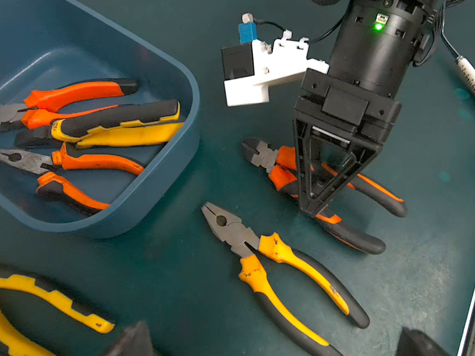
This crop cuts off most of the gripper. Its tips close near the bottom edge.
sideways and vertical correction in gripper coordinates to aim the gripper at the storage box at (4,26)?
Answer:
27.2 centimeters left and 9.2 centimeters up
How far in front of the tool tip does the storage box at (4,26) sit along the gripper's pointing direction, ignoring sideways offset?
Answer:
26.1 centimeters
